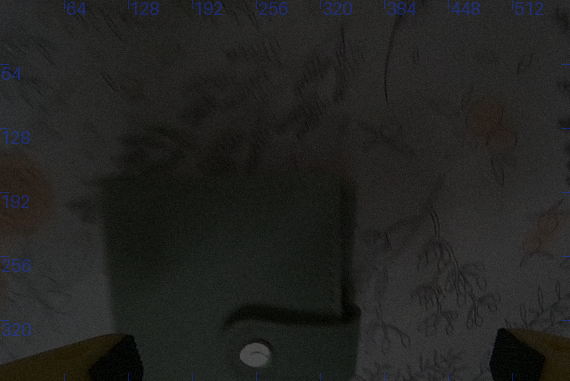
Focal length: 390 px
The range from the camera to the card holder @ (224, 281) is 0.122m.
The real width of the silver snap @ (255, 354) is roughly 0.010m.
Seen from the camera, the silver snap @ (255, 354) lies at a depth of 0.123m.
